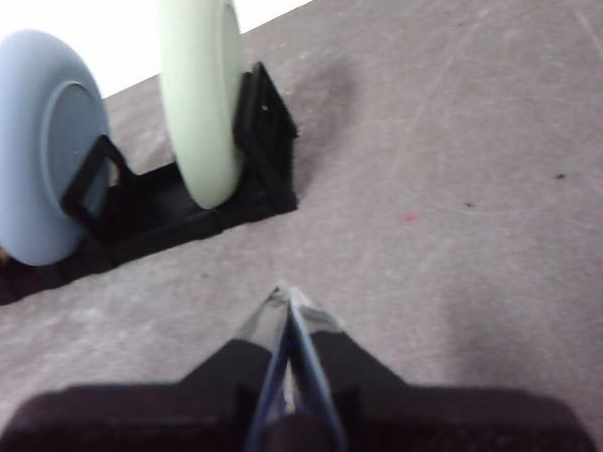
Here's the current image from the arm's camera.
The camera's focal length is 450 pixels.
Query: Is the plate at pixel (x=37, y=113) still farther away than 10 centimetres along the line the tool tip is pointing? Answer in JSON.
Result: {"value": true}
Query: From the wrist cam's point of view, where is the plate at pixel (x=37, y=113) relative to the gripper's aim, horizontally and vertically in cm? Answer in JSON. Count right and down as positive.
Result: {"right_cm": -18.1, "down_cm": -1.9}
